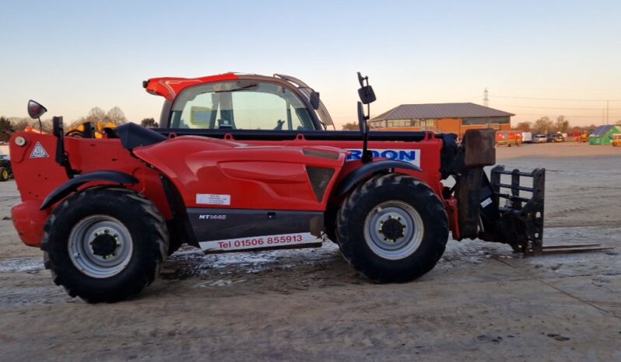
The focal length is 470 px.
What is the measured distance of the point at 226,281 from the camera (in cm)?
470

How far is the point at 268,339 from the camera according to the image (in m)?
3.27

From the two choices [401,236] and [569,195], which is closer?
[401,236]

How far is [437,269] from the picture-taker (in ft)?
16.2

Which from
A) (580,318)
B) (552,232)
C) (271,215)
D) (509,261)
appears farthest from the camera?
(552,232)

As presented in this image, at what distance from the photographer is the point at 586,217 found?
26.7 feet

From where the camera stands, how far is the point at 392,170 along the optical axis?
4488mm

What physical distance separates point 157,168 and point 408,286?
2496mm

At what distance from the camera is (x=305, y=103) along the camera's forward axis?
223 inches

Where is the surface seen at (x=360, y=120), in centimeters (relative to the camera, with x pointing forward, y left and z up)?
(434, -46, 56)

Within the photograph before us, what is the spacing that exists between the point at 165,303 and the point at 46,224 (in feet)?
3.93

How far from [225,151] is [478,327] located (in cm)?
251

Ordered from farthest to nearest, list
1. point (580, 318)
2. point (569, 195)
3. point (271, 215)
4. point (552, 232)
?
1. point (569, 195)
2. point (552, 232)
3. point (271, 215)
4. point (580, 318)

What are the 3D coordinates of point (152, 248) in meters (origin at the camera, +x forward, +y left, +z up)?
(3.95, 1.33, -0.57)

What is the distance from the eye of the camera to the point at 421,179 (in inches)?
183

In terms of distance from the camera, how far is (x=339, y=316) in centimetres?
364

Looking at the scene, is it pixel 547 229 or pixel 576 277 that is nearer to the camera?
pixel 576 277

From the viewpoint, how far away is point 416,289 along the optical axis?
4223 millimetres

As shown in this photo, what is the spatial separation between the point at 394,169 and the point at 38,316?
3310 millimetres

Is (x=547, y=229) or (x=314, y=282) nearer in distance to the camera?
(x=314, y=282)

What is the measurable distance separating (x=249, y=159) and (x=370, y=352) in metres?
1.96

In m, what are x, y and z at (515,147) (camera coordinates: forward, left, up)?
(56.56, -24.68, 3.98)

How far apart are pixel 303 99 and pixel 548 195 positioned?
8368 millimetres
